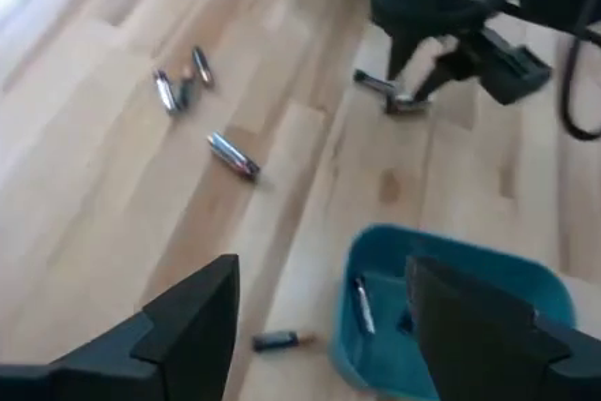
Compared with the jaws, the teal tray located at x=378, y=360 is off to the right.
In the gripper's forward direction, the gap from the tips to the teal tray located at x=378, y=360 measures 6.2 in.
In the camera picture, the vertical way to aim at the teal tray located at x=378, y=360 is down.
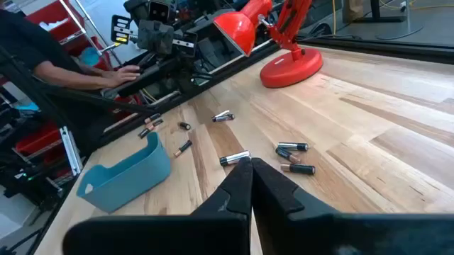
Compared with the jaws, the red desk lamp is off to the right.
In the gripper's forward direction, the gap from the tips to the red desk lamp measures 16.7 in.
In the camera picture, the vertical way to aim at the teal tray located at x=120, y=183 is down.
